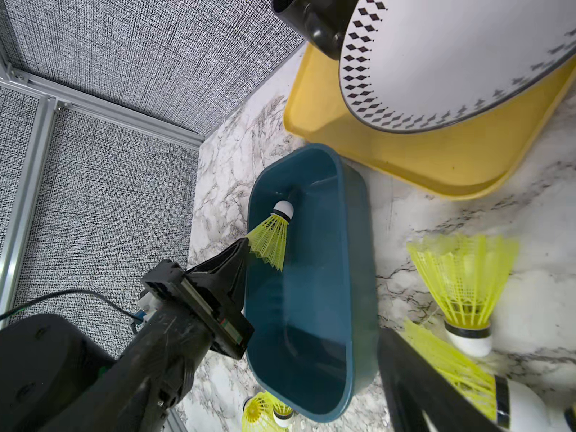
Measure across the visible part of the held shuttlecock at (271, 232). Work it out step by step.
Real size ≈ 4.6 cm
Endpoints: (252, 229), (286, 236)
Size in the image = √((286 - 252)² + (236 - 229)²) = 35 px
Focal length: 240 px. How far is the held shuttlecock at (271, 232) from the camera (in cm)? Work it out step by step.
Distance = focal length × real size / size in the image = 240 × 4.6 / 35 = 31.5 cm
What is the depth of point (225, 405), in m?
0.45
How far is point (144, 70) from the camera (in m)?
0.58
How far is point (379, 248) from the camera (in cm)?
25.2
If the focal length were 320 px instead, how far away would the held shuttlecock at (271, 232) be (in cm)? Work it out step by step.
Distance = focal length × real size / size in the image = 320 × 4.6 / 35 = 42.1 cm
